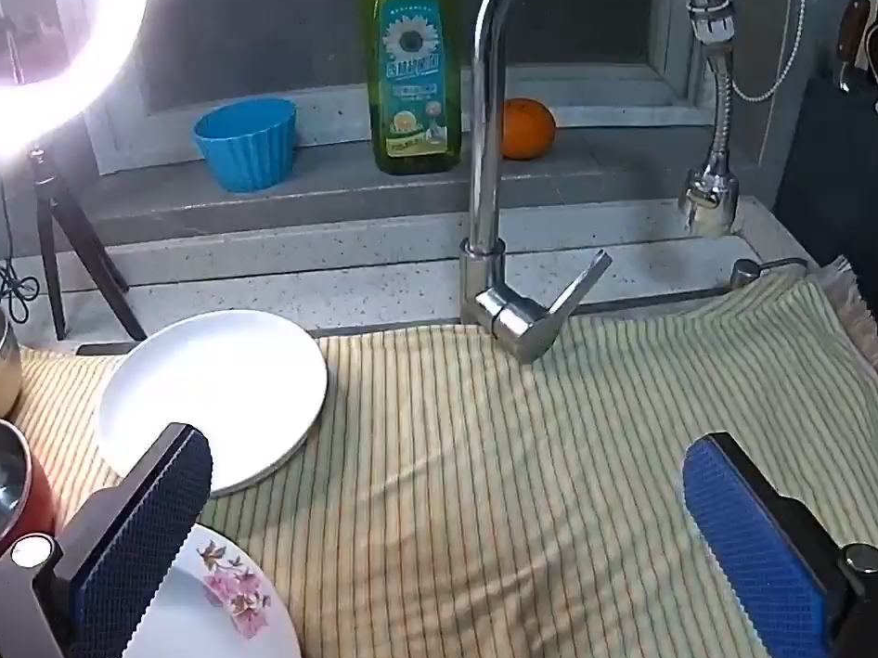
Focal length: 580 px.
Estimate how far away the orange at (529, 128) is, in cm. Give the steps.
True span ≈ 6.3 cm
Edges: (529, 98), (529, 159)
Span in pixels = 159 - 98 = 61 px
Depth = focal length × true span / span in pixels = 580 × 6.3 / 61 = 59.9 cm
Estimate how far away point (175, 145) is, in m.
0.625
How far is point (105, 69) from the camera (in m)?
0.376
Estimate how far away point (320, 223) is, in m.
0.574
